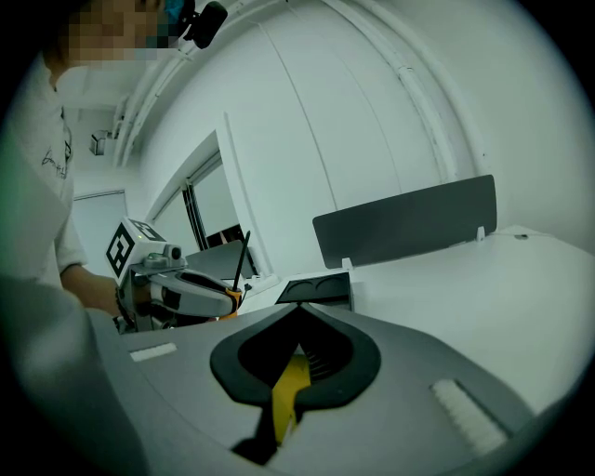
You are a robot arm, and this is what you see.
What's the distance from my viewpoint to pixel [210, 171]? 1080 mm
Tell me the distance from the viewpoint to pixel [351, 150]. 550 mm
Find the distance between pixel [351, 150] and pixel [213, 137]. 956 mm
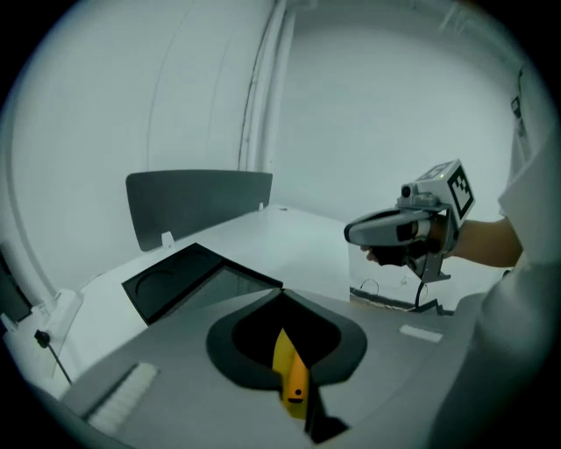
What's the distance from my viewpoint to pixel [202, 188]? 453 mm
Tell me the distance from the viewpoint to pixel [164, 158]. 364 mm
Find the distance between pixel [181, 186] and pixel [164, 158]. 154 mm
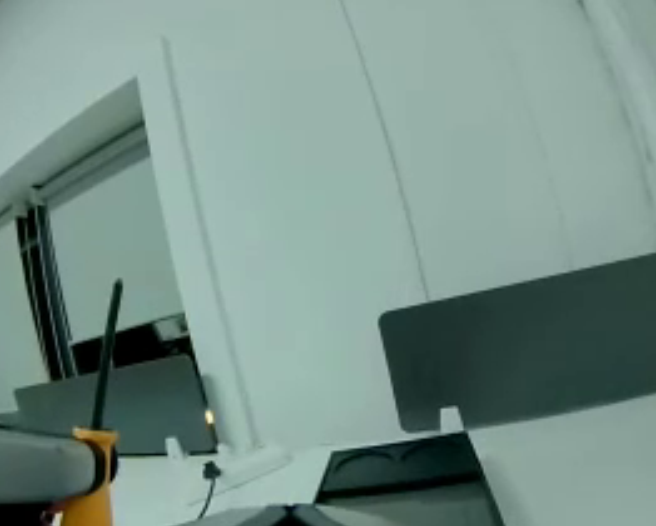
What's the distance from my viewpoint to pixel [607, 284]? 581 mm
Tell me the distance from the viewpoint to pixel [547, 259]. 723 mm
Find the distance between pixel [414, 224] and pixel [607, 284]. 379 mm
